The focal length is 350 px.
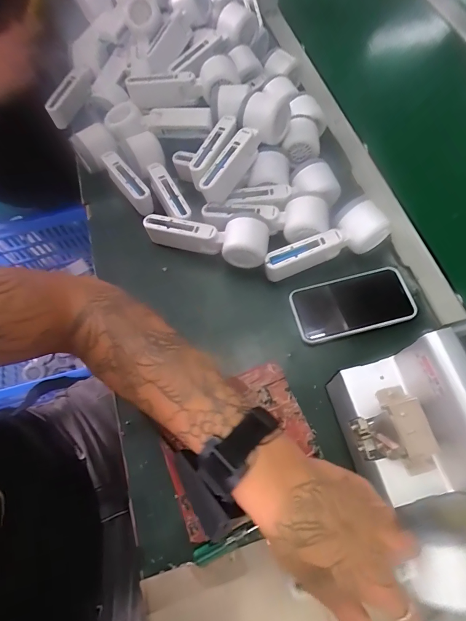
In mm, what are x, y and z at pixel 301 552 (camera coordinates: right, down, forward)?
(46, 164, 239)

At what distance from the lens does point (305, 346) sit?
429 millimetres

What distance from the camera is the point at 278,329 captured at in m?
0.440

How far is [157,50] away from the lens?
0.522m

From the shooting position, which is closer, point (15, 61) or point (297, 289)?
point (297, 289)

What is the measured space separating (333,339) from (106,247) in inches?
13.12

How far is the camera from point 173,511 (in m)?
0.364

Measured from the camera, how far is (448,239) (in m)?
1.135

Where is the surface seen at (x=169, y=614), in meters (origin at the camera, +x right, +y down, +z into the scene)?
(-0.059, 0.284, 0.330)

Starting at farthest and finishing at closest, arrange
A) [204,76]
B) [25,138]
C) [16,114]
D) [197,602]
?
[25,138] > [16,114] > [204,76] > [197,602]

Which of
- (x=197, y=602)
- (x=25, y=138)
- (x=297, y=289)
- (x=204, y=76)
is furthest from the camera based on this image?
(x=25, y=138)

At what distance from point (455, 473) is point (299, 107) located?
0.483 metres

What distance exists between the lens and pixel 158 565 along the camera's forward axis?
34.6 cm

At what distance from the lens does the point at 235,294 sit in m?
0.466

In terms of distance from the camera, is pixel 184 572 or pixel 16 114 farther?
pixel 16 114

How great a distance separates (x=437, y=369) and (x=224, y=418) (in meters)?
0.173

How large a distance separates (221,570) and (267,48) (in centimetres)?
72.5

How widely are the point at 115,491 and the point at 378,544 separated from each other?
35.0 cm

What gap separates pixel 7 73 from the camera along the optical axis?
634 mm

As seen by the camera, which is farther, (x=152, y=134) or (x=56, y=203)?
(x=56, y=203)

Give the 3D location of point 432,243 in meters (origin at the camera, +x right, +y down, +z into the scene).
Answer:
(0.660, -0.221, 1.167)

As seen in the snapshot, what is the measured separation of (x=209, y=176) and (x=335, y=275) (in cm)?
20.1

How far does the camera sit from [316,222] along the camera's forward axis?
1.526 ft
